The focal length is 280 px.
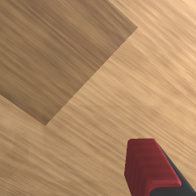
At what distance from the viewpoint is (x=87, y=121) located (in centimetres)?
45.2

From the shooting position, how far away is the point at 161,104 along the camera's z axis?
45.9cm

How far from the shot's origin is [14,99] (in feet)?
1.36

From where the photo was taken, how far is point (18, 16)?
1.191 feet
